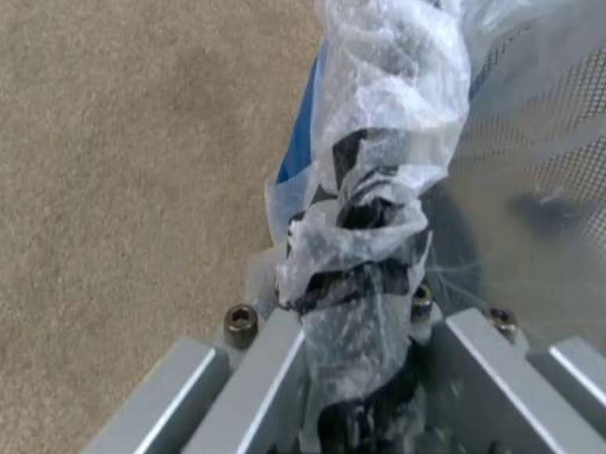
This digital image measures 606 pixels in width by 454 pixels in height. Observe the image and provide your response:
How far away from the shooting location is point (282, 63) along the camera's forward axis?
388 mm

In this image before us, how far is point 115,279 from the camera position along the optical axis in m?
0.312

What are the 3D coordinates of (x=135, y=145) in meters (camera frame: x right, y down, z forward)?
(-0.148, -0.055, 0.337)

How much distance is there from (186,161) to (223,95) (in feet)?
0.204

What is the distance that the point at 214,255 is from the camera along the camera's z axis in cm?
33.6

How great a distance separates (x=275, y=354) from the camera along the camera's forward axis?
8.4cm

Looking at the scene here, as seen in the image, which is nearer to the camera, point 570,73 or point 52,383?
point 570,73

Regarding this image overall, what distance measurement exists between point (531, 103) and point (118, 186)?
31.0 cm

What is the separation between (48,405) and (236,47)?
0.281 meters

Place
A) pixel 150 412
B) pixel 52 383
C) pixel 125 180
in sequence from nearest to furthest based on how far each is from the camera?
pixel 150 412
pixel 52 383
pixel 125 180

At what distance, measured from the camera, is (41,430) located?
282 mm

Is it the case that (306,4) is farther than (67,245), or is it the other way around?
(306,4)

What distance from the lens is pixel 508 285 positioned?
0.859ft

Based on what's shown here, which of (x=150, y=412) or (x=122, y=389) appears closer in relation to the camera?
(x=150, y=412)

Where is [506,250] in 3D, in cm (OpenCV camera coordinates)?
(14.1, 1.2, 26.0)

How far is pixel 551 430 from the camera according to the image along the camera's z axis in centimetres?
6.3

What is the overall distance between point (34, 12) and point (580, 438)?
438mm

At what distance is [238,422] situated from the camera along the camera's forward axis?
69mm

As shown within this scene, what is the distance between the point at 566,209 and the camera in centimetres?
22.2

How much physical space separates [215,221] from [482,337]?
11.18 inches

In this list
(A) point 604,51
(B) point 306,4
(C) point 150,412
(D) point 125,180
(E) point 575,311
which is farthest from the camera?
(B) point 306,4

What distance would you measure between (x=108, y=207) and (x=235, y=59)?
159 millimetres

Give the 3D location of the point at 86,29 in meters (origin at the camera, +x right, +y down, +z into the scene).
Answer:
(-0.200, -0.138, 0.348)
